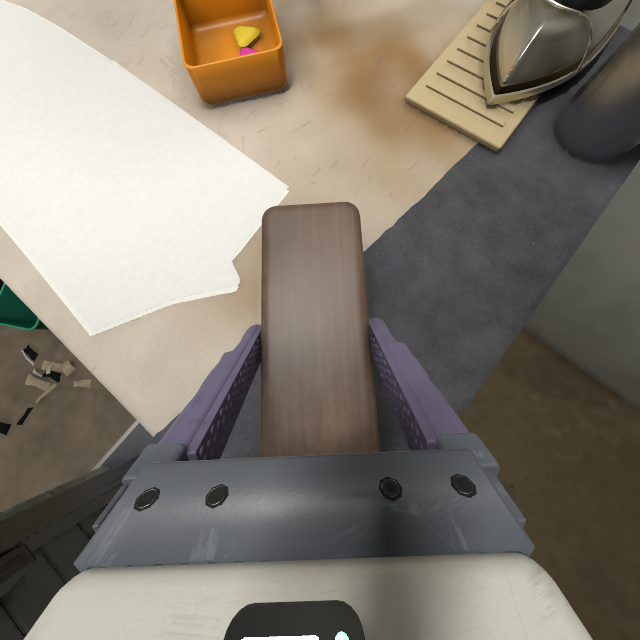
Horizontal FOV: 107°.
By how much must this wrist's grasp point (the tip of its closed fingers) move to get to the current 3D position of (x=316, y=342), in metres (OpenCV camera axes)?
(0.001, 0.005, -0.022)

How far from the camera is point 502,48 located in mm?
255

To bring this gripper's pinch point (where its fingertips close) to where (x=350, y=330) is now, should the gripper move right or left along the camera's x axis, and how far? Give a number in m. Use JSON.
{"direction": "right", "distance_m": 0.022}

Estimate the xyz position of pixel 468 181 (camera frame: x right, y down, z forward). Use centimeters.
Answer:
(16.4, -15.3, 26.1)

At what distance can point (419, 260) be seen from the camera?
246 millimetres

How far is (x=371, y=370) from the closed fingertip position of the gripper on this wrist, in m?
0.048

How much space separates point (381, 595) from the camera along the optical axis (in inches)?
1.39

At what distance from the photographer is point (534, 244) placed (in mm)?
245

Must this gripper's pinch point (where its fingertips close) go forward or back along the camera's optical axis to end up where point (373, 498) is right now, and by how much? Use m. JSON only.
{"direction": "back", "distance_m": 0.120}

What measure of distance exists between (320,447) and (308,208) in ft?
0.501

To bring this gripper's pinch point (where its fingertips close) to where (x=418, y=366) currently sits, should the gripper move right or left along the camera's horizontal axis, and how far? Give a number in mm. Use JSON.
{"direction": "right", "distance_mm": 47}

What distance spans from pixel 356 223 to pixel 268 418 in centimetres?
13.7

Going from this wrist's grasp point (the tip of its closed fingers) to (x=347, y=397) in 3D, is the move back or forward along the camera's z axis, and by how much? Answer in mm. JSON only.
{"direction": "back", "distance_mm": 29}

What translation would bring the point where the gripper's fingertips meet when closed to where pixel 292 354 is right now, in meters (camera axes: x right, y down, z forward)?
(-0.014, 0.013, -0.023)

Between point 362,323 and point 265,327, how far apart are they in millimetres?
61

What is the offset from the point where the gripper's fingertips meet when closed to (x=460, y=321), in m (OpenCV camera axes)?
(0.141, -0.007, 0.065)

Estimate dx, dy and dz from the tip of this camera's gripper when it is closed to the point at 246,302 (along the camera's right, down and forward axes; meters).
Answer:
(-0.073, -0.027, 0.076)

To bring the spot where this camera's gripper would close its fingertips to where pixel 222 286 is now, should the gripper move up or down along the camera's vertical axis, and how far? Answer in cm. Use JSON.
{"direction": "up", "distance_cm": 4.4}

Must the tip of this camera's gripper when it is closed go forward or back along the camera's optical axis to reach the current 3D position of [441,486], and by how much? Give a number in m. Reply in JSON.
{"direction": "back", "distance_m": 0.118}

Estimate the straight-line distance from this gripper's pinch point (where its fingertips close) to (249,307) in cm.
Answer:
10.4
